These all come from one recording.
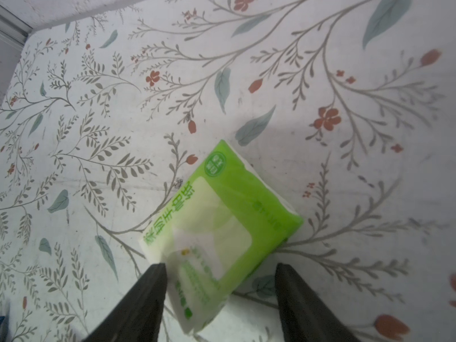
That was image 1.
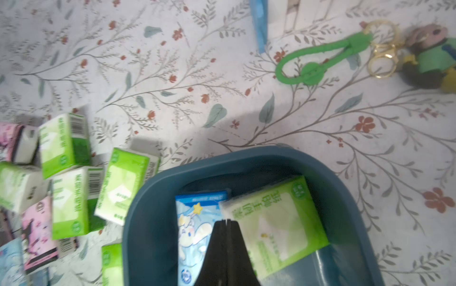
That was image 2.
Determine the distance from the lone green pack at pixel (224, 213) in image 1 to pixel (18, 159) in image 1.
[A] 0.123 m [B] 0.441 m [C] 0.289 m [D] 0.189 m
[C]
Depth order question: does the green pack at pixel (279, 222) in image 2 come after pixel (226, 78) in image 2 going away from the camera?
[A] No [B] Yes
[A]
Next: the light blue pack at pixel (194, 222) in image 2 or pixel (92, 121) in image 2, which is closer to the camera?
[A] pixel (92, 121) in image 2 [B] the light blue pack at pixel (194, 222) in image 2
[B]
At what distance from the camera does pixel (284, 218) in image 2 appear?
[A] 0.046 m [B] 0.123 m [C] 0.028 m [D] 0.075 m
[B]
